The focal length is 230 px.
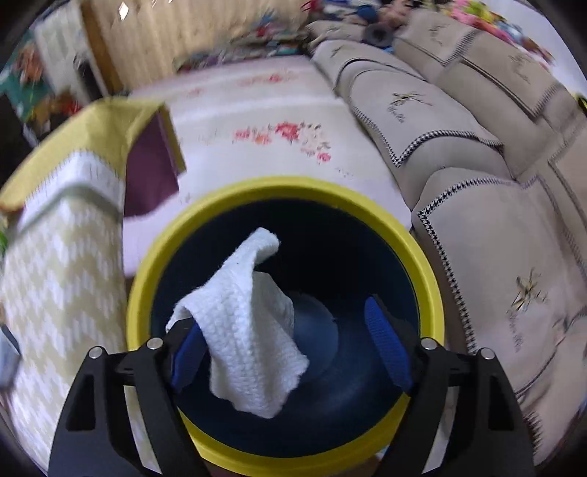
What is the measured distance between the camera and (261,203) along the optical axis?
0.639 feet

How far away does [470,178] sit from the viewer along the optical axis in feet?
1.582

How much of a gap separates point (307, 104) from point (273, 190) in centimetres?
117.8

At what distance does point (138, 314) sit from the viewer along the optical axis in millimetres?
133

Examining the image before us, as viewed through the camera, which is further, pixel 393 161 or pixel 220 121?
pixel 220 121

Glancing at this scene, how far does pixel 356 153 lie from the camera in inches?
35.11

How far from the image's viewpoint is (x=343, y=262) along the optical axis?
221 mm

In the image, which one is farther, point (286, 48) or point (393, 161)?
point (286, 48)

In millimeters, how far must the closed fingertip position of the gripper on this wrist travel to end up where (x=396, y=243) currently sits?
94

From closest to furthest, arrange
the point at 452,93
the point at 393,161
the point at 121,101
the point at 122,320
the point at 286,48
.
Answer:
the point at 122,320
the point at 121,101
the point at 393,161
the point at 452,93
the point at 286,48

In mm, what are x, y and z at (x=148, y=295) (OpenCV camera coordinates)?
(-112, 43, 146)

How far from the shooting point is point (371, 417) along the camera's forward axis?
123mm

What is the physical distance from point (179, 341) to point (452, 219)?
0.628m

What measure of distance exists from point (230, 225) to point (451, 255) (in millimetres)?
558

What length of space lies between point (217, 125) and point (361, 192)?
79.8cm

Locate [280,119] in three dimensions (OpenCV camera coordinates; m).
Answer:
(-0.061, -0.609, 1.022)

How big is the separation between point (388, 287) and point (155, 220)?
0.825m

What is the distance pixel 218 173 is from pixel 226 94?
78.3 cm

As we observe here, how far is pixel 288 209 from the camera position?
0.200 meters

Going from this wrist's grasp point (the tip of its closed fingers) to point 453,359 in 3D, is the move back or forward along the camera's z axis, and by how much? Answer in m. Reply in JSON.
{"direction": "back", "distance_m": 0.067}

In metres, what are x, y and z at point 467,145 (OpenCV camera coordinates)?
(0.602, -0.325, 0.546)

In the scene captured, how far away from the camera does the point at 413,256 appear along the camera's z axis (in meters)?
0.153

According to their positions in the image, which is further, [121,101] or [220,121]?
[220,121]

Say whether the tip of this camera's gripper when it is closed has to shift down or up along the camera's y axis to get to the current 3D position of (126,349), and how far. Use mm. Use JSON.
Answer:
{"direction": "down", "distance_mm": 51}

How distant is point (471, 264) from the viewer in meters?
0.428

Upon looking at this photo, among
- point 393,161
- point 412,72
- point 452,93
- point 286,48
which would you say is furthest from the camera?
point 286,48

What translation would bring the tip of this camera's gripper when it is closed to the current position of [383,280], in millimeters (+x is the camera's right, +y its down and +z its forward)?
(80, -1, 58)
